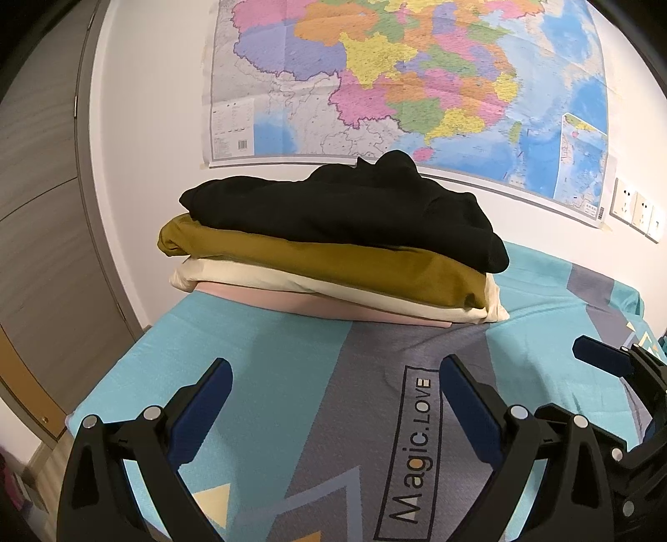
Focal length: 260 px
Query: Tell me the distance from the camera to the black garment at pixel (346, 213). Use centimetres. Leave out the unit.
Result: 25.1
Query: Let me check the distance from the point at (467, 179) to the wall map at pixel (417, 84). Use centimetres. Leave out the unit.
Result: 19.7
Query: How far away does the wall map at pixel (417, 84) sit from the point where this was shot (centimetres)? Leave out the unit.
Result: 32.9
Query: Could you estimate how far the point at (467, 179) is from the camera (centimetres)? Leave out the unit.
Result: 39.0
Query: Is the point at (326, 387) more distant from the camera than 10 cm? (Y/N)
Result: Y
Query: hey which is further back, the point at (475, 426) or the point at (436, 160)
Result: point at (436, 160)
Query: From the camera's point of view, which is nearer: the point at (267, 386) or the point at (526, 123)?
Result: point at (267, 386)
